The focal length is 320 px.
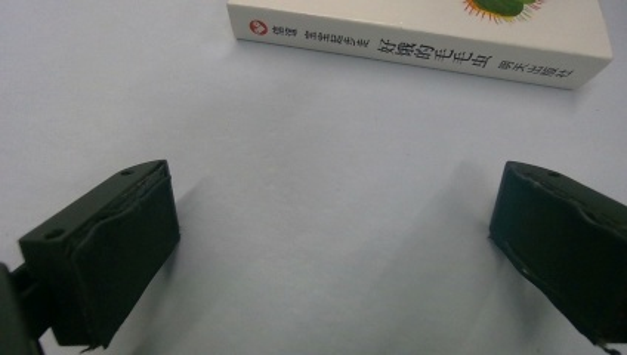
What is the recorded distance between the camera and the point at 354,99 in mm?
116

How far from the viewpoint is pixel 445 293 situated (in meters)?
0.091

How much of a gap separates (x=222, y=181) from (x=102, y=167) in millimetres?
39

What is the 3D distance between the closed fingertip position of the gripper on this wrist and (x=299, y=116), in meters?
0.020

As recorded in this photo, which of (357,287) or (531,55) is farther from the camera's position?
(531,55)

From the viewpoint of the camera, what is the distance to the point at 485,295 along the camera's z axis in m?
0.091

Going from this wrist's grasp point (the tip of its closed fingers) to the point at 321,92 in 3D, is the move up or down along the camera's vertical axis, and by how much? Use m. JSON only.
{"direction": "up", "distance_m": 0.026}

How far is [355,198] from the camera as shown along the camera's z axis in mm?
102

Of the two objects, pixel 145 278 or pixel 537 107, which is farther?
pixel 537 107

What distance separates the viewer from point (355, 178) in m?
0.104

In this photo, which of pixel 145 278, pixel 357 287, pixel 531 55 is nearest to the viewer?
pixel 145 278

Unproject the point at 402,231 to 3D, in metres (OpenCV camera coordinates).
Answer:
(0.027, 0.016, 0.098)

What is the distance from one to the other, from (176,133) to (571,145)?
0.137 metres

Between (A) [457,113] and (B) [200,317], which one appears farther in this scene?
(A) [457,113]

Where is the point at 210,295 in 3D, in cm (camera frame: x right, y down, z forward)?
(-2.9, 3.3, 8.9)

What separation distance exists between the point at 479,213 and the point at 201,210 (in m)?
0.087

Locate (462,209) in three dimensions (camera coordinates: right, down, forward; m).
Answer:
(0.047, 0.010, 0.101)

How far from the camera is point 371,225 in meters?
0.098

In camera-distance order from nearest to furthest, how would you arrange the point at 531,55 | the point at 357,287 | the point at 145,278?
the point at 145,278 < the point at 357,287 < the point at 531,55

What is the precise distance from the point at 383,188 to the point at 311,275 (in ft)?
0.117

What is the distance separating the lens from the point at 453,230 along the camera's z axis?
9.8 cm

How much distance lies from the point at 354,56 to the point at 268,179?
6.0 cm

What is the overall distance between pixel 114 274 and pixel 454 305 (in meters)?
0.085

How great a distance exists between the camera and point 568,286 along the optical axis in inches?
2.36

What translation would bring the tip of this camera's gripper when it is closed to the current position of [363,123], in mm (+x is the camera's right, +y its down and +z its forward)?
(13, -14, 5)

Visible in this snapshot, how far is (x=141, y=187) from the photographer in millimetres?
70

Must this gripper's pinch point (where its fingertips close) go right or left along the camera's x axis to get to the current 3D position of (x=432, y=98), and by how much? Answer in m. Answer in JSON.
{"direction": "right", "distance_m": 0.039}
